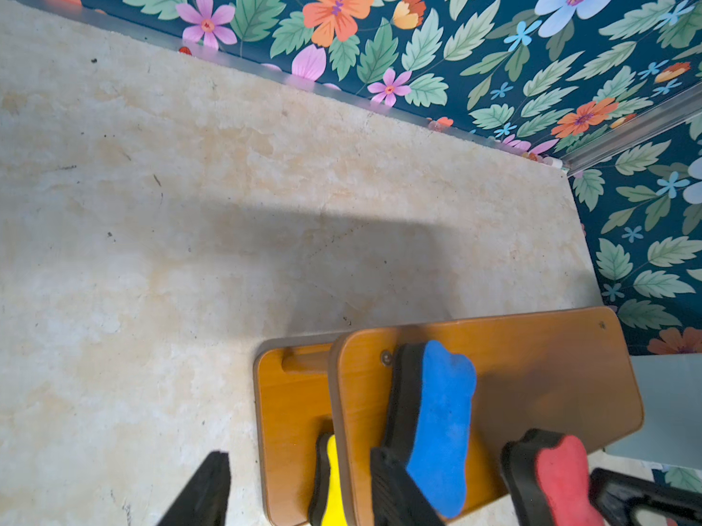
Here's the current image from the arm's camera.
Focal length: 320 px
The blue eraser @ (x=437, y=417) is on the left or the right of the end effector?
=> Pretty sure it's right.
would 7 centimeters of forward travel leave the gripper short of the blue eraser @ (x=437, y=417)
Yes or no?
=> No.
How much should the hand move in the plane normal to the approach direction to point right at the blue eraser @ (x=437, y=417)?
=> Move 6.2 centimeters right and 3.2 centimeters down.
